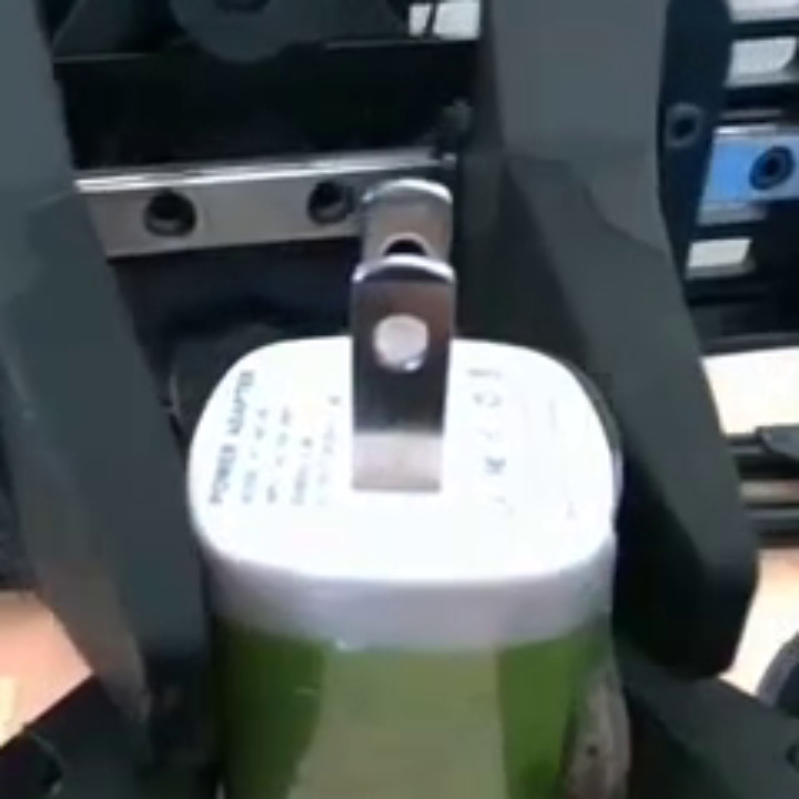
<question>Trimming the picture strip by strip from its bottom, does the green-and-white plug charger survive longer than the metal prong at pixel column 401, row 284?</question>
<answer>no</answer>
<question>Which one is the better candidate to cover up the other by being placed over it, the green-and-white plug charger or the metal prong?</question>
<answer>the green-and-white plug charger</answer>
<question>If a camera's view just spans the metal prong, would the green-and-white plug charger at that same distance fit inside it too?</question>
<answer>no</answer>
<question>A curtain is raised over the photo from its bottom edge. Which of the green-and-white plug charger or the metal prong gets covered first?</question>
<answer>the green-and-white plug charger</answer>
